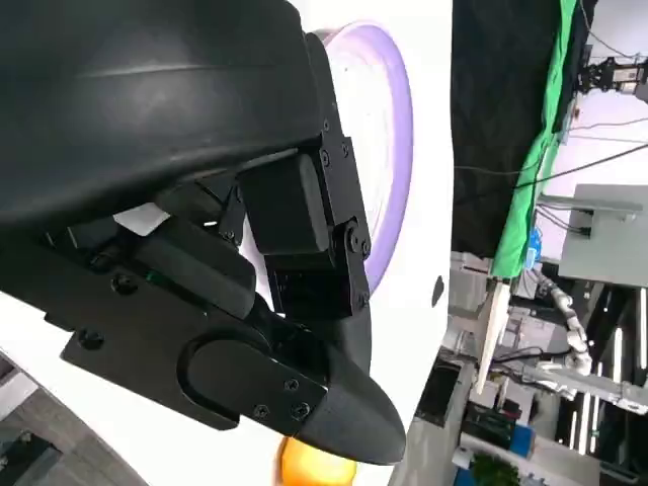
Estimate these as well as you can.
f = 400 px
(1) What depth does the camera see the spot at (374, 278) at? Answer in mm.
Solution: Approximately 344 mm.
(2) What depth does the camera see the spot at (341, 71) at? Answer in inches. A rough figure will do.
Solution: Approximately 10 in.
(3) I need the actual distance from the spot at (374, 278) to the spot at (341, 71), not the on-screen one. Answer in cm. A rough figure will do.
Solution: Approximately 17 cm.
